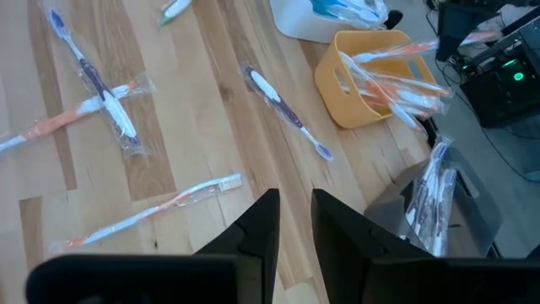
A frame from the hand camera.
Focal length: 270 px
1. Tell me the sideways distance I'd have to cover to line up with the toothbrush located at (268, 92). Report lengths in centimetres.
left 1.5 cm
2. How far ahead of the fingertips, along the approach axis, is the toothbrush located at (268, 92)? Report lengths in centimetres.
31.4 cm
